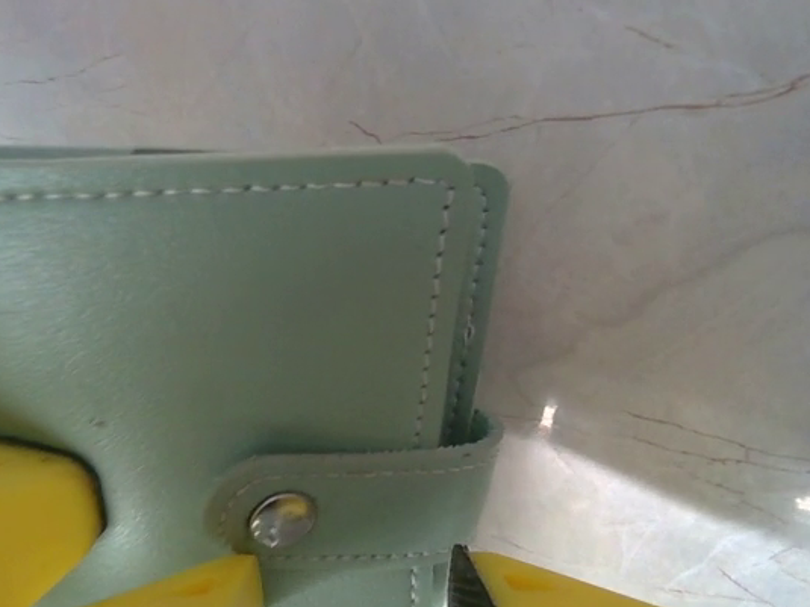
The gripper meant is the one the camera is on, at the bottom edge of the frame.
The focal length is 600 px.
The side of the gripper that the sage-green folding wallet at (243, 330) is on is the left.
